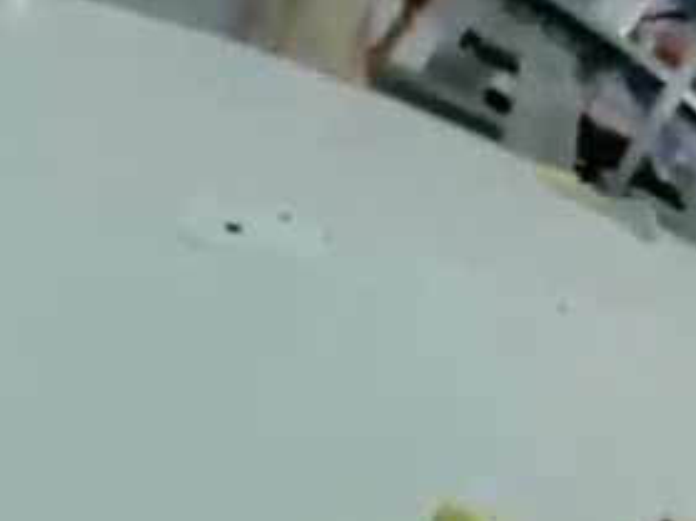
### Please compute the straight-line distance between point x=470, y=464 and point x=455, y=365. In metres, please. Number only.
0.066

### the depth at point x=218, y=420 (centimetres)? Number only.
16.8

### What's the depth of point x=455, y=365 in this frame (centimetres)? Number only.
25.1

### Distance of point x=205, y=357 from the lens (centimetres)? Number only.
19.1

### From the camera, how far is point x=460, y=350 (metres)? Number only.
0.264

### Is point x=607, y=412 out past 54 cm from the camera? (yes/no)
No.

